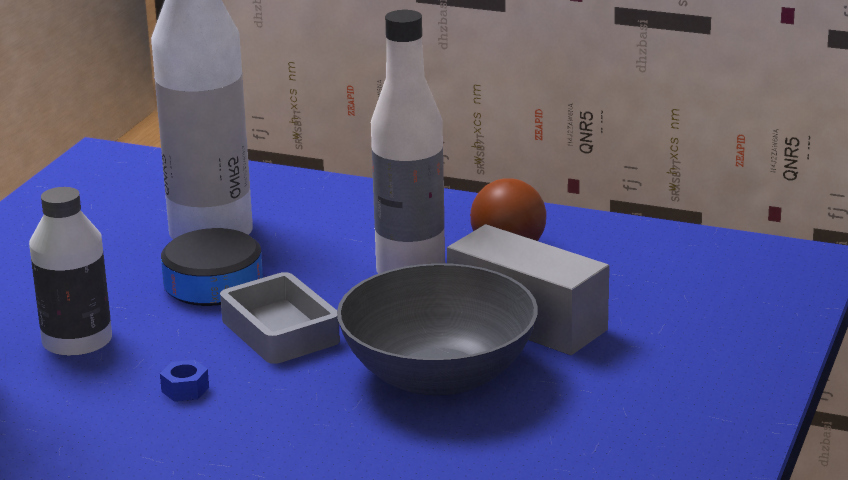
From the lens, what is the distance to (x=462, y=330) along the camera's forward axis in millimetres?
1554

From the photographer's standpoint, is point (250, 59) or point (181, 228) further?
point (250, 59)

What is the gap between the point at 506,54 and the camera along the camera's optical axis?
6.715 ft

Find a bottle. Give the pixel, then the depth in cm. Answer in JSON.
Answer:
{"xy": [407, 154], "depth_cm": 159.9}

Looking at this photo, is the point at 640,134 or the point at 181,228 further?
the point at 640,134

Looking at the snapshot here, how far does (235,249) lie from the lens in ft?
5.38

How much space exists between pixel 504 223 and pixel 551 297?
0.15 meters

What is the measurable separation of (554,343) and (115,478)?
37.0 cm

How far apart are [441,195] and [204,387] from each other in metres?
0.28

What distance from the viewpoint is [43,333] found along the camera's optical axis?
156.1cm

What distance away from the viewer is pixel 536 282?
60.30 inches

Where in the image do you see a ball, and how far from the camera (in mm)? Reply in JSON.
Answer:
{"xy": [510, 208], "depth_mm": 1657}

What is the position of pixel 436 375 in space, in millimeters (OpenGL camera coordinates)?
(9, -101, -1437)

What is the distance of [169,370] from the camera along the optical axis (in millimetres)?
1498

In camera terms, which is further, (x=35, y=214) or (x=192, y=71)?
(x=35, y=214)

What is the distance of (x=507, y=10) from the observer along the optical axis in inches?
79.69

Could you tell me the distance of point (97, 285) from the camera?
154.4 centimetres

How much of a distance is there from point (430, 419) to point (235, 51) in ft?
1.31

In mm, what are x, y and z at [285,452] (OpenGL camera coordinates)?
(-102, -156, -1421)
